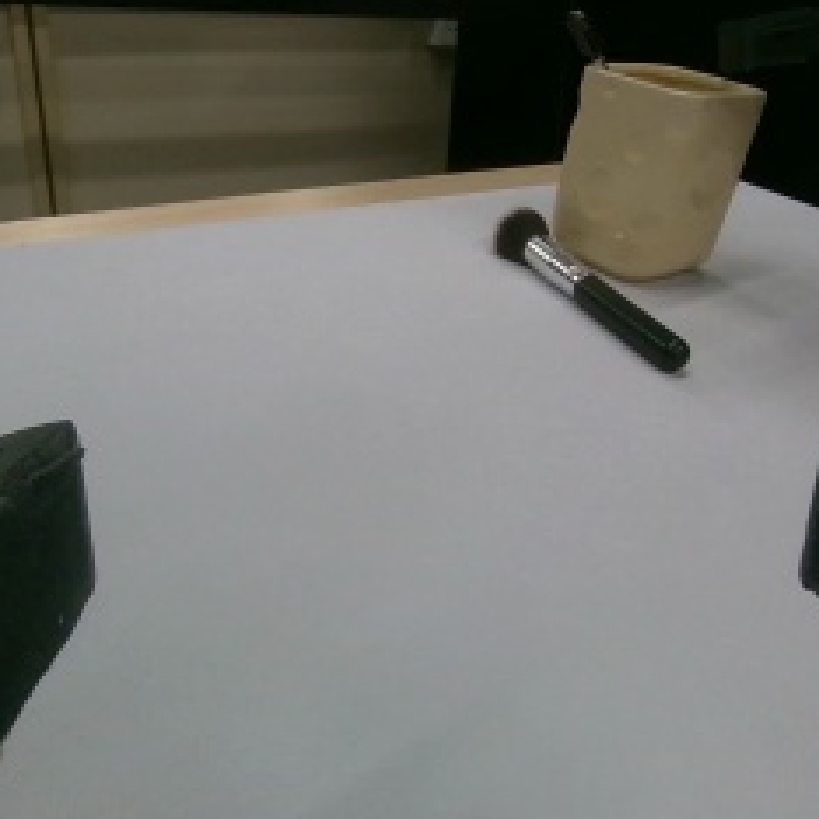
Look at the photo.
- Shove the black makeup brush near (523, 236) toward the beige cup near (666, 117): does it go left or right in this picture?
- right
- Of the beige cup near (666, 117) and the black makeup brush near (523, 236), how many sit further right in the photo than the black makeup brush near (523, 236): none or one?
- one
